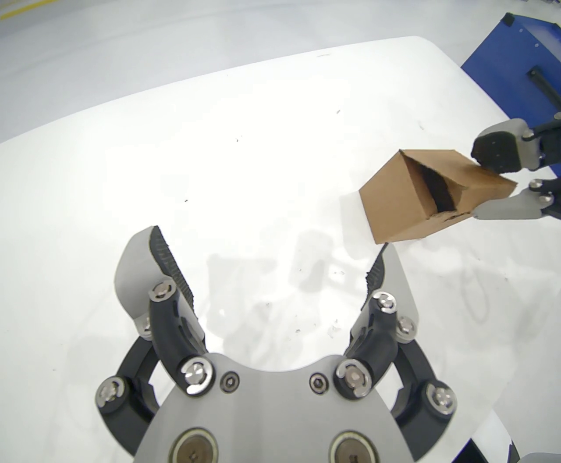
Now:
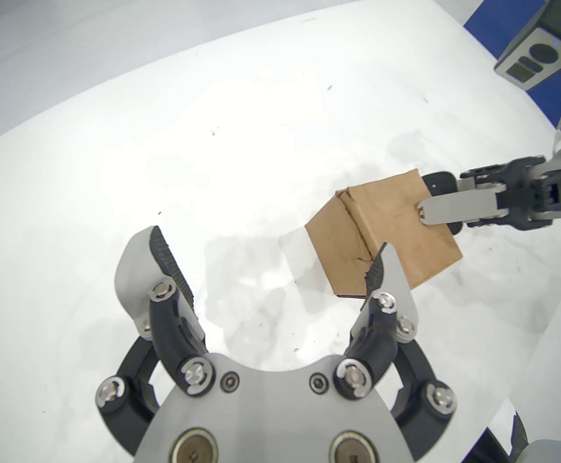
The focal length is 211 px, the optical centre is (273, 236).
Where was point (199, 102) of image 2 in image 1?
[227, 113]
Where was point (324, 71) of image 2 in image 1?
[335, 98]
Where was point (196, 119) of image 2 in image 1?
[223, 126]
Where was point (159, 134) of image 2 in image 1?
[191, 135]
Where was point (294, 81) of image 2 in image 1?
[309, 104]
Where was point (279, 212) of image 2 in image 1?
[290, 209]
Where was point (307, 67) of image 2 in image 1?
[320, 93]
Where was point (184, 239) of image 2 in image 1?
[205, 223]
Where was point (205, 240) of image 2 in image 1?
[224, 226]
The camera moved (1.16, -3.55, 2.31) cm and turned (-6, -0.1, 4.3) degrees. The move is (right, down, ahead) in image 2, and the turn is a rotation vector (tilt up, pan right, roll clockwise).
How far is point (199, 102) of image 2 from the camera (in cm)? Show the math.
In image 1: (227, 113)
Lens distortion: small
Without the rotation = (227, 113) rotated by (6, 0.1, -4.3) degrees = (214, 86)
Disparity in y = 86 - 102 = -16 px
Pixels from centre = 86 - 236 = -150 px
Depth = (focal length * move down - pixels from centre * move ahead) / disparity = (211 * (-3.55) - (-150) * 2.31) / (-16) = (-749.05 - (-346.5)) / (-16) = -402.55 / (-16) = 25.2 cm
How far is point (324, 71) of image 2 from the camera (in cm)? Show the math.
In image 1: (335, 98)
Lens distortion: too large to triangulate
Depth: about 29.0 cm
